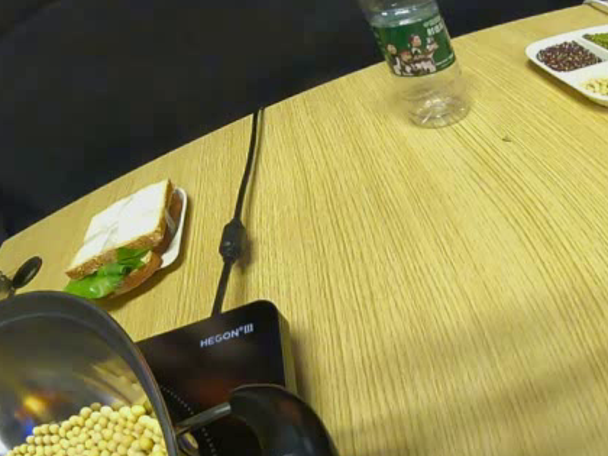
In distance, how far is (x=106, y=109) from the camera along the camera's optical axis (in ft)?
1.959

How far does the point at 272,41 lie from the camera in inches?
22.31

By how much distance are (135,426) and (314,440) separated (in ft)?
0.346

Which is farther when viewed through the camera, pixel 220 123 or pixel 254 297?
pixel 220 123

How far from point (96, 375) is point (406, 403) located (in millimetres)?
153

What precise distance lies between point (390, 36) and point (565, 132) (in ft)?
0.533

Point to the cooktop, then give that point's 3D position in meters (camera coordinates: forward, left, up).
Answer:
(225, 355), at (0.225, 0.039, -0.074)

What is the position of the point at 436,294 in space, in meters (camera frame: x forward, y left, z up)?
(0.263, -0.079, -0.043)

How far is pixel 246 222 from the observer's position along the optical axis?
0.394m

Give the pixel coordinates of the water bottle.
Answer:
(404, 22)

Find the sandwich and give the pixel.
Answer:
(123,239)

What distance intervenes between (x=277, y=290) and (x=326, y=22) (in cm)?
43.1

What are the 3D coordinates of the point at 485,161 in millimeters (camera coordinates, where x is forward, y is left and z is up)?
(334, -140, 59)

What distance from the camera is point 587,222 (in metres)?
0.253

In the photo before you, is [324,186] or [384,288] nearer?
[384,288]

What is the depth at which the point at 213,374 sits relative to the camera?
21.7 cm

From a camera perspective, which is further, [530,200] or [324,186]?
[324,186]

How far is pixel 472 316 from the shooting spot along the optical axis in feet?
0.794

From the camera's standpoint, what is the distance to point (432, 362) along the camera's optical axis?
0.230 metres

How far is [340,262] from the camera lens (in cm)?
31.6
